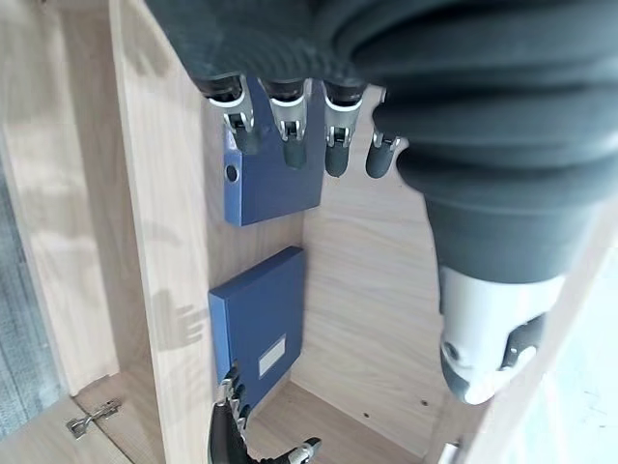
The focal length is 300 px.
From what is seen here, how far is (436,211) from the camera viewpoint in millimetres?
64

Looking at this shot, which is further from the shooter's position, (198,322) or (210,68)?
(198,322)

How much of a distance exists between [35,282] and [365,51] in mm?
796

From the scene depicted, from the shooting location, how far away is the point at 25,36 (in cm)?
46.5

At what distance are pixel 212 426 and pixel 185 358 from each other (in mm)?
170

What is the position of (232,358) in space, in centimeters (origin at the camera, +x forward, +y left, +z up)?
(48.5, 13.4, -17.8)

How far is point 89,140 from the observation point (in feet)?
1.894

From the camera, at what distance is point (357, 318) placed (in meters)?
0.610

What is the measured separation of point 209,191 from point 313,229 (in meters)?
0.257

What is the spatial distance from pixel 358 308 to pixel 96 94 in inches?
25.32

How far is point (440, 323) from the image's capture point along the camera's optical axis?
519mm

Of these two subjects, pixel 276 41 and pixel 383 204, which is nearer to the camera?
pixel 276 41

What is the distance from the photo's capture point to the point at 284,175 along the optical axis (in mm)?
476

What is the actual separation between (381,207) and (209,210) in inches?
11.18

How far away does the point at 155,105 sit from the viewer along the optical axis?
31.5 cm

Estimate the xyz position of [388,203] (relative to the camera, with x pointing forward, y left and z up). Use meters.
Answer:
(0.514, -0.125, 0.075)

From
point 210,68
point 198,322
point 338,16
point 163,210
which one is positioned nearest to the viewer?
point 338,16

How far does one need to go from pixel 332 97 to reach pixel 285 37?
0.242 feet

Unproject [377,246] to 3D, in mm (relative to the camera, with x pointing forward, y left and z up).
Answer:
(547, -112, 3)

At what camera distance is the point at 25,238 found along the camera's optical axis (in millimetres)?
563

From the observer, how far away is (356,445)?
2.079ft

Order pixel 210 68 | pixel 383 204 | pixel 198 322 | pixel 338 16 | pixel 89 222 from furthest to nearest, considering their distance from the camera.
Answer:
pixel 89 222
pixel 383 204
pixel 198 322
pixel 210 68
pixel 338 16

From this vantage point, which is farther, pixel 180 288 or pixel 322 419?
pixel 322 419
